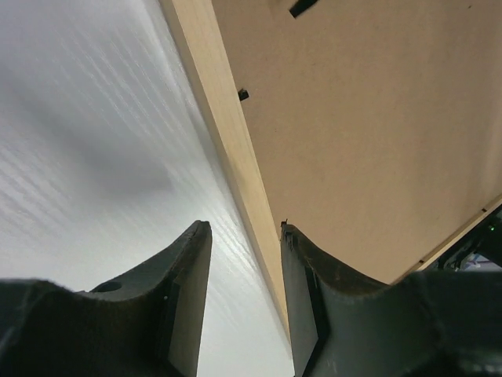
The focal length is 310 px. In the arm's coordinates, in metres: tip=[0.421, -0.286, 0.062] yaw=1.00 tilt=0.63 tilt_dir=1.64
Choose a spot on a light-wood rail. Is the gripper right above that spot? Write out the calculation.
Light-wood rail: pixel (227, 133)
Spot straight below the gripper: (213, 195)
Offset right in the picture ≈ 0.005 m
Offset up in the picture ≈ 0.039 m
Picture right, in the arm's axes = (cos(yaw), sin(yaw)) = (cos(1.00), sin(1.00)) = (0.540, 0.841)
Picture up, in the arm's axes = (-sin(yaw), cos(yaw)) = (-0.841, 0.540)
Move = offset right × picture right + offset up × picture up = 0.005 × (0.540, 0.841) + 0.039 × (-0.841, 0.540) = (-0.030, 0.025) m
Target = tip + move = (0.421, -0.286) + (-0.030, 0.025) = (0.391, -0.261) m
Distance to move = √((-0.030)² + 0.025²) = 0.039 m
Lined up (within 0.02 m)? 0.039 ≥ 0.02, so no
